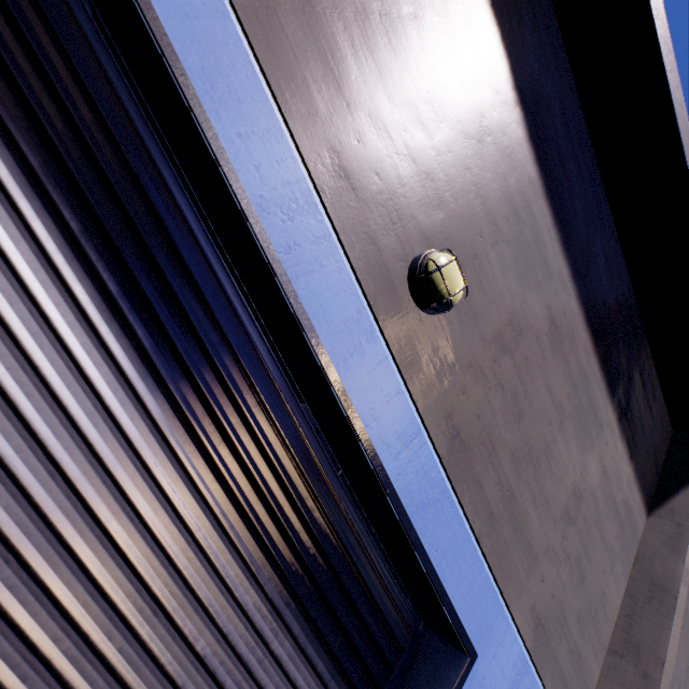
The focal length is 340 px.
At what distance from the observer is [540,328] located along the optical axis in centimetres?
355

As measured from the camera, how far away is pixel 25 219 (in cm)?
156

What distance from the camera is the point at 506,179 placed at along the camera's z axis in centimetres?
342

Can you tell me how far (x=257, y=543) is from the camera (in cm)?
203

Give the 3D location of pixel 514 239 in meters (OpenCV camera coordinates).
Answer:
(1.67, -1.03, 3.39)

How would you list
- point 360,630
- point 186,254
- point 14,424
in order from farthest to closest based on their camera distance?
point 360,630, point 186,254, point 14,424

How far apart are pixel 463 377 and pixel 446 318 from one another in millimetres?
495

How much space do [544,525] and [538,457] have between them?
0.63 meters

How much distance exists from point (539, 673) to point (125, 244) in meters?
4.55

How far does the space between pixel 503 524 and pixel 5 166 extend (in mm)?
3886

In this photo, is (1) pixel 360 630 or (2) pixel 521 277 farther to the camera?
(2) pixel 521 277

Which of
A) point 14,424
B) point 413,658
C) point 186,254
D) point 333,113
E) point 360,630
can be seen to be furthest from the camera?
point 413,658

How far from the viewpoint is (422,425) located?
245cm

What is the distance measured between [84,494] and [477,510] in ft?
8.43

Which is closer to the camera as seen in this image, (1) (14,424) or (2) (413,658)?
(1) (14,424)

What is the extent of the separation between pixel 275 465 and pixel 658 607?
4.86 meters

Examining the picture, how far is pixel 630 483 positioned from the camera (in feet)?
15.0

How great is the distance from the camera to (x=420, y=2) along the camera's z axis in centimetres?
286

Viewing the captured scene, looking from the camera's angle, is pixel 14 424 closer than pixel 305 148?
Yes

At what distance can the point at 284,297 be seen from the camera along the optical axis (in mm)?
1906

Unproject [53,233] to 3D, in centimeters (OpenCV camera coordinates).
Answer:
(-136, -52, 161)

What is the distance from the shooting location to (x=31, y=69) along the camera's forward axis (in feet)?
5.32

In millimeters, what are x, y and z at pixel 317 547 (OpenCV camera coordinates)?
(-179, 1322, 2244)
